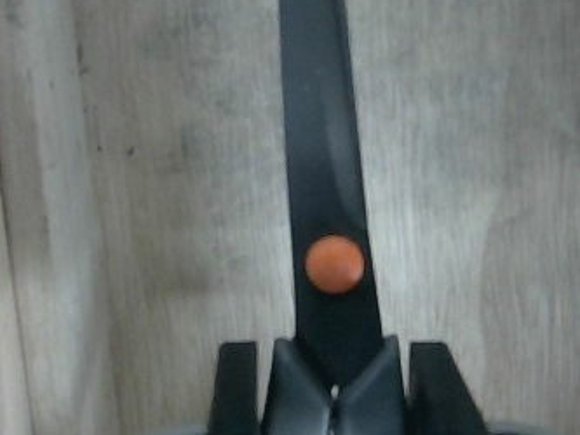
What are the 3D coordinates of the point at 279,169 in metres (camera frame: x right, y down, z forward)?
(-0.003, -0.013, 0.212)

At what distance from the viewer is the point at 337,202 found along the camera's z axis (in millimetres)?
139

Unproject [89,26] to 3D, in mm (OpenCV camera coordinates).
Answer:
(-51, -49, 206)

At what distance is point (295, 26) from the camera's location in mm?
133

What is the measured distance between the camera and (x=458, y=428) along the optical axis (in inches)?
4.79

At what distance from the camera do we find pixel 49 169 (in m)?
0.187

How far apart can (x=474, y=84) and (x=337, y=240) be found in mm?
85

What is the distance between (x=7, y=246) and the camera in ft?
0.575

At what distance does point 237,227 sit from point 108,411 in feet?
0.199

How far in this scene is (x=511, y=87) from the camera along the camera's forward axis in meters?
0.205

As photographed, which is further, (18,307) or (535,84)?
(535,84)

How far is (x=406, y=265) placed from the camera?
0.706 feet

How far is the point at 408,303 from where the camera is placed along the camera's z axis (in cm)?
21.8

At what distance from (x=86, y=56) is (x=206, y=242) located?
0.058 m

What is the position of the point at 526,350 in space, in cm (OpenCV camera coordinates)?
(6.3, 3.5, 22.0)

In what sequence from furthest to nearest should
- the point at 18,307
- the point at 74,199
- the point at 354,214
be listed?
the point at 74,199, the point at 18,307, the point at 354,214

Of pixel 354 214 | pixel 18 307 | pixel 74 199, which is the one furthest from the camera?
pixel 74 199

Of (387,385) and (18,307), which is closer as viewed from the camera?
(387,385)

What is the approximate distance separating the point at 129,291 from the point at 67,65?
6.2cm

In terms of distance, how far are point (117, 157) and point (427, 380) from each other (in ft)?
0.360

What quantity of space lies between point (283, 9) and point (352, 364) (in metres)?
0.062

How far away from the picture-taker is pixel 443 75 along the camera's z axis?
0.205m
